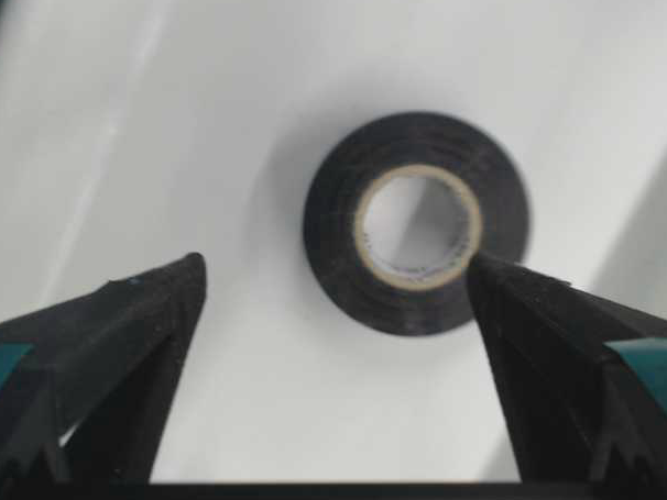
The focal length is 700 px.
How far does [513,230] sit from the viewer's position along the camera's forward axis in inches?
8.10

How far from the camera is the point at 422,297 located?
20.9 cm

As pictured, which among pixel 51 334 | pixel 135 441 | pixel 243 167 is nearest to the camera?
pixel 51 334

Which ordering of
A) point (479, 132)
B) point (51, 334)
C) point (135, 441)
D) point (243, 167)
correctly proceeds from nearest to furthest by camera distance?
point (51, 334) < point (135, 441) < point (479, 132) < point (243, 167)

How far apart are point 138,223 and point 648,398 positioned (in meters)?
0.173

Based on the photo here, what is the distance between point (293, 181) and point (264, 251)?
2.5 centimetres

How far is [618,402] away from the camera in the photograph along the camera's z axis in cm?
9.5

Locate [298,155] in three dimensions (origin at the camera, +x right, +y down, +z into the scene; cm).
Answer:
(-1.1, -3.0, 22.3)

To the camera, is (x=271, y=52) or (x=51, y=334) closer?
(x=51, y=334)

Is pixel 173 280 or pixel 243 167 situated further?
pixel 243 167

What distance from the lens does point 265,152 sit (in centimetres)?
22.3

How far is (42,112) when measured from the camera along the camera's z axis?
0.192m

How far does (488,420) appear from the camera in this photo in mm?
240

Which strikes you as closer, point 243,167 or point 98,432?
point 98,432

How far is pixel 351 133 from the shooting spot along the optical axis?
7.96 inches

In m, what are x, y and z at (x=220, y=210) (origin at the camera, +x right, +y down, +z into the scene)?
(-0.036, -0.013, 0.226)

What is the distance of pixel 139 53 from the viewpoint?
0.213 m

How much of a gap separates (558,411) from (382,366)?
107 millimetres

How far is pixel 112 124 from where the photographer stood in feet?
0.716

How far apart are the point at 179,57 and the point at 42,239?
7.2 centimetres

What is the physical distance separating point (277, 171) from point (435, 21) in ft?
0.222

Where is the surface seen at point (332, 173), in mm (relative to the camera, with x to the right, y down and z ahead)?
(0, -22, 203)

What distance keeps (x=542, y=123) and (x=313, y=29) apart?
78 mm
